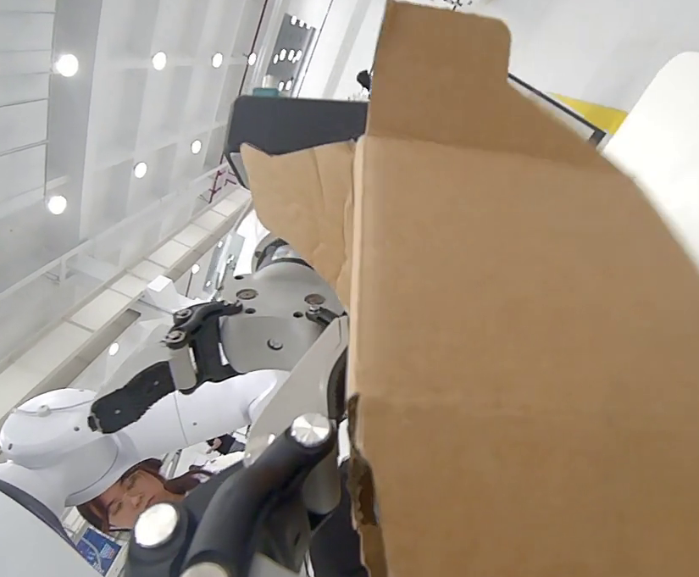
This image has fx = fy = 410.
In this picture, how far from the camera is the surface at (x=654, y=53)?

The depth is 1427 millimeters.

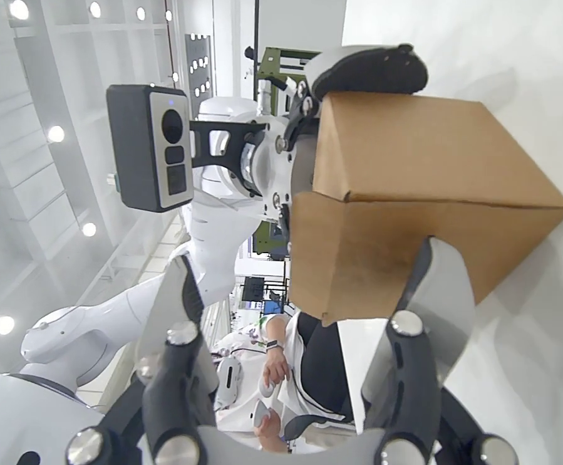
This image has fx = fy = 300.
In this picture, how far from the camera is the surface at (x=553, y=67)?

The depth is 96 millimeters.

